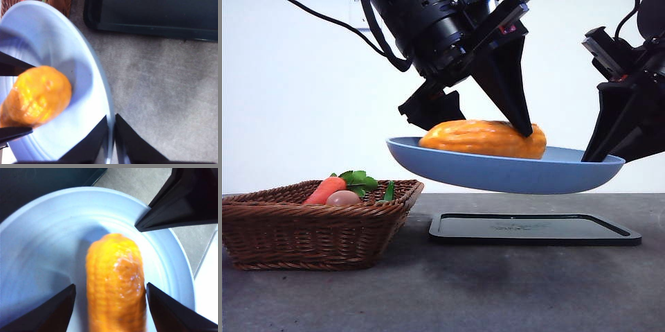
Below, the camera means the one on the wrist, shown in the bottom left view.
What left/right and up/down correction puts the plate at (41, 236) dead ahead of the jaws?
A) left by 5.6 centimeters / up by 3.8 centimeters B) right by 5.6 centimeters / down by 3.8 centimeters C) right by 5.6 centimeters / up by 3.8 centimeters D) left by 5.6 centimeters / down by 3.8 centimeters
A
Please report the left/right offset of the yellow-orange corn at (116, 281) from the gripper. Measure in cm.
Right by 0.2 centimeters
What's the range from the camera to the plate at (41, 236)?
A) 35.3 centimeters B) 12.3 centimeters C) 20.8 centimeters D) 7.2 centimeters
B
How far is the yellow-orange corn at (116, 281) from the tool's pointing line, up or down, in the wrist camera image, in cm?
Up by 1.3 centimeters
